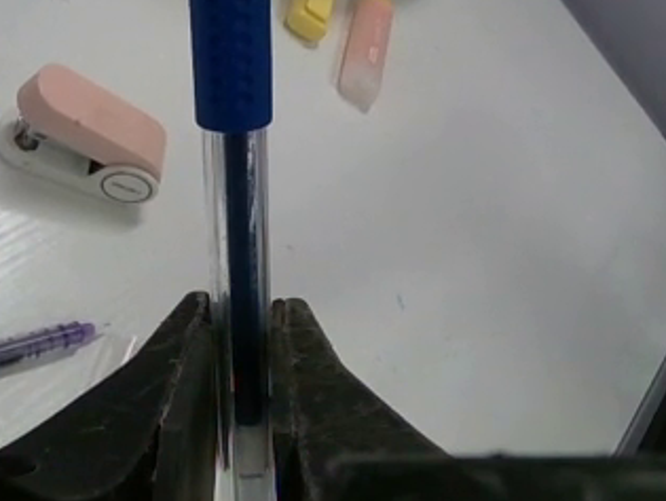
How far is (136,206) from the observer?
34.0cm

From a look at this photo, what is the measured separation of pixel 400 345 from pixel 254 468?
10.51 inches

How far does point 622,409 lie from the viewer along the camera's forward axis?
19.06 inches

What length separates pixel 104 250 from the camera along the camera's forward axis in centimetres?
32.2

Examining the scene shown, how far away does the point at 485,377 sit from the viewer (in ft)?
1.392

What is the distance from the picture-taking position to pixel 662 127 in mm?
735

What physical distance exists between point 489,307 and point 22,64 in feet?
0.869

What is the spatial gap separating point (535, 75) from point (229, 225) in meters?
0.516

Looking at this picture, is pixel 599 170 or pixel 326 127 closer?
pixel 326 127

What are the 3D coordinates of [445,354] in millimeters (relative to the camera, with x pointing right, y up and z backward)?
(55, -51, -415)

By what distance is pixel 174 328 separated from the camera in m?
0.123

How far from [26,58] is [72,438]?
0.292 meters

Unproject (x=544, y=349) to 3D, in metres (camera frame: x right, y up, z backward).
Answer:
(0.115, -0.054, -0.464)

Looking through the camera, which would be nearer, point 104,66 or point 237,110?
point 237,110

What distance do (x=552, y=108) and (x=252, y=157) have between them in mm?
508

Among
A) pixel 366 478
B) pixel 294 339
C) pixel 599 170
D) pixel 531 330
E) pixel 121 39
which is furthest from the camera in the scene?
pixel 599 170

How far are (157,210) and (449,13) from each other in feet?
0.981

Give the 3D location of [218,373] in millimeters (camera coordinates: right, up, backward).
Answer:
(-18, -19, -129)

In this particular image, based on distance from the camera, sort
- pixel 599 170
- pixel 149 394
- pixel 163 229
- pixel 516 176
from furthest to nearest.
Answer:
pixel 599 170 > pixel 516 176 > pixel 163 229 > pixel 149 394

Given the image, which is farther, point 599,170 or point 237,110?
point 599,170

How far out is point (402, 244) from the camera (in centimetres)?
43.0

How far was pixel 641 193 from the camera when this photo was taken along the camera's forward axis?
2.001ft

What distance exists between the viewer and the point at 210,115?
4.29 inches
